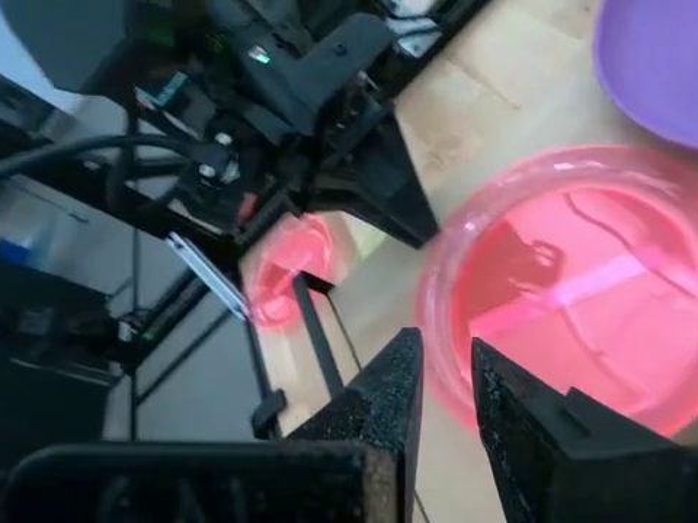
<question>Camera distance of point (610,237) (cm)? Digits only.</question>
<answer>21.4</answer>
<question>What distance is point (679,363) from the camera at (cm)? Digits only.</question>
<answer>17.5</answer>
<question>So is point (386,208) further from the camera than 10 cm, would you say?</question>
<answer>Yep.</answer>
